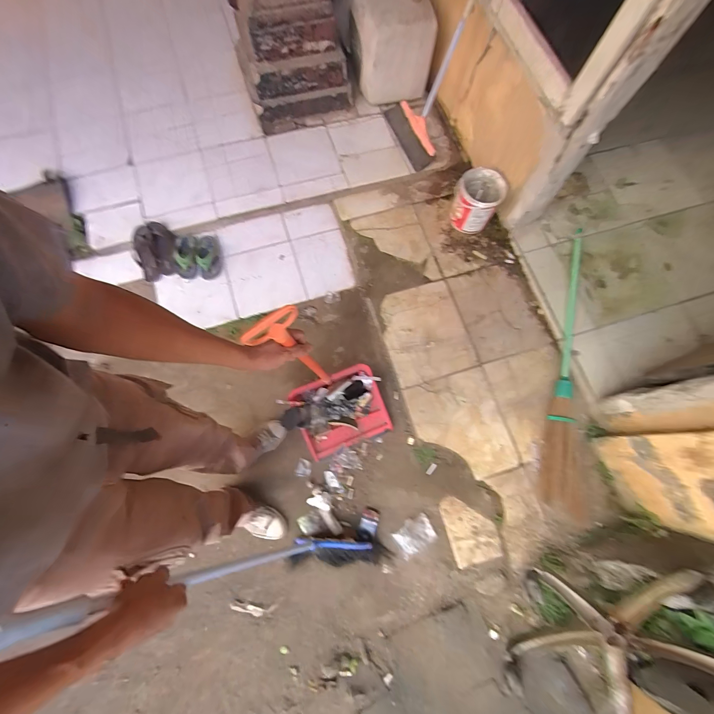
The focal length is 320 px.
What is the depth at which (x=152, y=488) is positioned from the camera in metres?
0.634

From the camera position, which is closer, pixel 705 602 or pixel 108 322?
pixel 108 322

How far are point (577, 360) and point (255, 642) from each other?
58.82 inches

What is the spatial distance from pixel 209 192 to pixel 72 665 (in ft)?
5.151

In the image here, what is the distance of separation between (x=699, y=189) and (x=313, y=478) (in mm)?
2077

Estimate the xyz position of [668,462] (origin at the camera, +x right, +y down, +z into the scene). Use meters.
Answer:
(0.905, 0.307, 0.944)

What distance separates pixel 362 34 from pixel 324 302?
1183 mm

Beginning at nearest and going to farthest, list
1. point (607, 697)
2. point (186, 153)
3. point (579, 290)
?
point (607, 697)
point (579, 290)
point (186, 153)

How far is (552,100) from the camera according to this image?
3.282 ft

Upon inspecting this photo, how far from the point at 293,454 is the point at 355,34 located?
1.805 meters

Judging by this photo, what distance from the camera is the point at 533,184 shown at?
3.946 ft

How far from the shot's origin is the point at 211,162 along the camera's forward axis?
148.5 cm

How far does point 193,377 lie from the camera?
49.52 inches

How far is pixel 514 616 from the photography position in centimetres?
105.0

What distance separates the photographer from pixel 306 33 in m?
1.335

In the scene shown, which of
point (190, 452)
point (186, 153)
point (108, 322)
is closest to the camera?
point (108, 322)

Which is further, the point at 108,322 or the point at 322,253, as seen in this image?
the point at 322,253

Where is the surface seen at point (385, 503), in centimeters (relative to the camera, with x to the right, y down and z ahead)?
(10.1, 52.8, 117.4)

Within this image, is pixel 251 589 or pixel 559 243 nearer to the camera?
pixel 251 589

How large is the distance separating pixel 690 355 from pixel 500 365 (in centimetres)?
73.0

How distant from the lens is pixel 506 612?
1.054 meters

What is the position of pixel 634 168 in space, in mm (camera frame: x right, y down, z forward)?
(1281, -867, 1498)

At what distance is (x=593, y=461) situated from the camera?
119.4 cm
